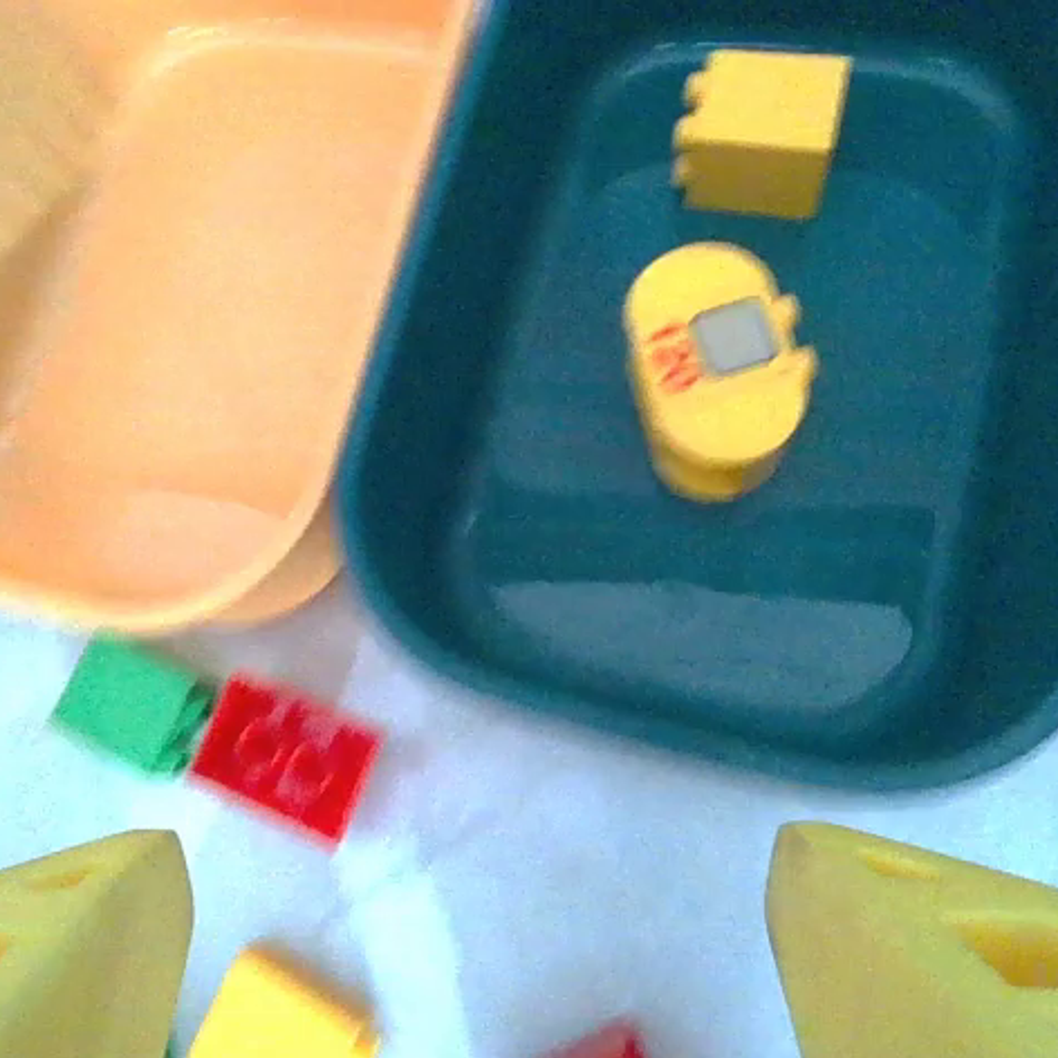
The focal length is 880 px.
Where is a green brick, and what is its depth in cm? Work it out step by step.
Position in the image: (126, 702)
Endpoints: (111, 756), (163, 652)
Size in pixels = √((163 - 111)² + (756 - 652)²) = 116 px
Real size ≈ 3.3 cm
Depth = focal length · real size / size in pixels = 880 · 3.3 / 116 = 25.0 cm
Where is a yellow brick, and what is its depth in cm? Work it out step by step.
Position in the image: (276, 1021)
Endpoints: (209, 1010), (366, 1010)
Size in pixels = 366 - 209 = 157 px
Real size ≈ 4.1 cm
Depth = focal length · real size / size in pixels = 880 · 4.1 / 157 = 23.0 cm
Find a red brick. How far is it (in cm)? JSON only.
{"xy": [283, 760], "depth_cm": 23.7}
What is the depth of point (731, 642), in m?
0.240
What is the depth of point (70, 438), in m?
0.298
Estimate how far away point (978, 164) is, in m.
0.261
